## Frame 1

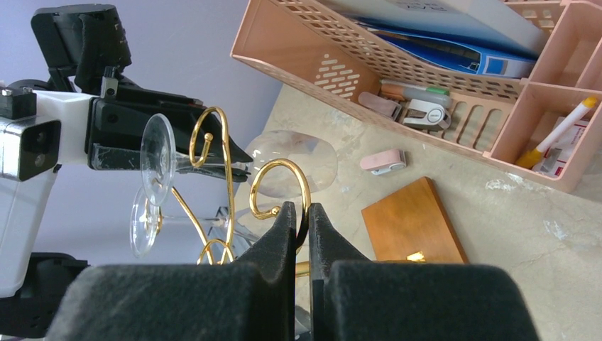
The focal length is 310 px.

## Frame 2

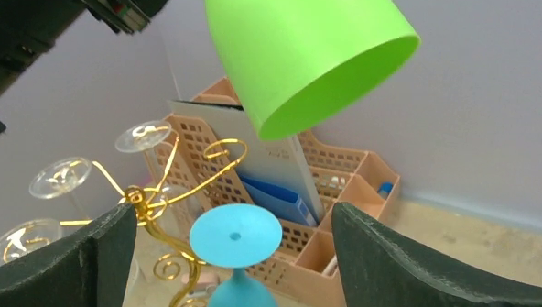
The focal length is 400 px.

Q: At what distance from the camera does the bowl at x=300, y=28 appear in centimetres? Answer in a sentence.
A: Along the camera's viewing axis, the bowl at x=300, y=28 is 15.2 centimeters out.
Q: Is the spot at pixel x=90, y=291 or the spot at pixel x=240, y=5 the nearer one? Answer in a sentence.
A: Checking the spot at pixel x=90, y=291 against the spot at pixel x=240, y=5, the one with less depth is the spot at pixel x=90, y=291.
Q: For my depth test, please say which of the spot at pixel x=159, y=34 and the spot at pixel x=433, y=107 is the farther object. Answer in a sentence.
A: Of the pair the spot at pixel x=159, y=34 and the spot at pixel x=433, y=107, the one farther out is the spot at pixel x=159, y=34.
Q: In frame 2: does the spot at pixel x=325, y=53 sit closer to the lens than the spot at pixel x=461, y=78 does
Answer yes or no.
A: yes
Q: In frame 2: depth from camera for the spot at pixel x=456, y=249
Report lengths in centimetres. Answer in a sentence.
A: The camera depth at the spot at pixel x=456, y=249 is 68.8 centimeters.
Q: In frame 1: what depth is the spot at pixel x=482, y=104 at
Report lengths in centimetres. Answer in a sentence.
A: The distance between the camera and the spot at pixel x=482, y=104 comes out to 41.1 centimeters.
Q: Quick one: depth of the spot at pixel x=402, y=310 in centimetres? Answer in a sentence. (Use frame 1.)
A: Relative to the camera, the spot at pixel x=402, y=310 sits at a depth of 3.1 centimeters.
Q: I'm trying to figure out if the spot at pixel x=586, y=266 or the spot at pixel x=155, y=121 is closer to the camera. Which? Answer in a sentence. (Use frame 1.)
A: Out of the spot at pixel x=586, y=266 and the spot at pixel x=155, y=121, closest to the camera is the spot at pixel x=155, y=121.
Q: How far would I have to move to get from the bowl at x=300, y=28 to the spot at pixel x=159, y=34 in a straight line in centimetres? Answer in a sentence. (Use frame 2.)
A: The distance separating the bowl at x=300, y=28 and the spot at pixel x=159, y=34 is roughly 94.5 centimeters.
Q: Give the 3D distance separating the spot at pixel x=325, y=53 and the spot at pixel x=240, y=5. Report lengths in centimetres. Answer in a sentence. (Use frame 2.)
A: The real-world distance between the spot at pixel x=325, y=53 and the spot at pixel x=240, y=5 is approximately 4.2 centimeters.
